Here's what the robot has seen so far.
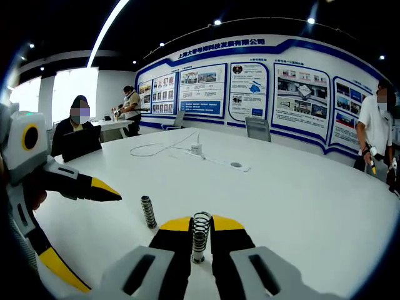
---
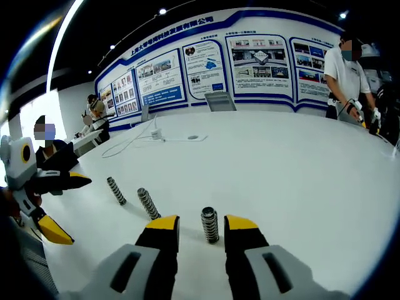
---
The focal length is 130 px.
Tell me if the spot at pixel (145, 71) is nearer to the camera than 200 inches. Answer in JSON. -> {"result": true}
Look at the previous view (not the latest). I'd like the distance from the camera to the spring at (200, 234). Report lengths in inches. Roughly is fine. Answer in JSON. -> {"result_in": 4}
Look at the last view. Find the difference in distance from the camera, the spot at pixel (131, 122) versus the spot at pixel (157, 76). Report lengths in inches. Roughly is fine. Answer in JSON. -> {"result_in": 33}
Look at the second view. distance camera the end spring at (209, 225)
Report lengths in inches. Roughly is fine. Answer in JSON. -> {"result_in": 5}
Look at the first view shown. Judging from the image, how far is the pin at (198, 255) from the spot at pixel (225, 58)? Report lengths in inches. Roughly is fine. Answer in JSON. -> {"result_in": 104}
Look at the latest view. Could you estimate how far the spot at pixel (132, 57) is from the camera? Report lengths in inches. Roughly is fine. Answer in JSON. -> {"result_in": 83}
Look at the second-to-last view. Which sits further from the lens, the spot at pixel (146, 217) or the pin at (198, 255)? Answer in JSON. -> {"result": "spot at pixel (146, 217)"}
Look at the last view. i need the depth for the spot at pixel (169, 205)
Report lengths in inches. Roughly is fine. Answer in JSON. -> {"result_in": 8}
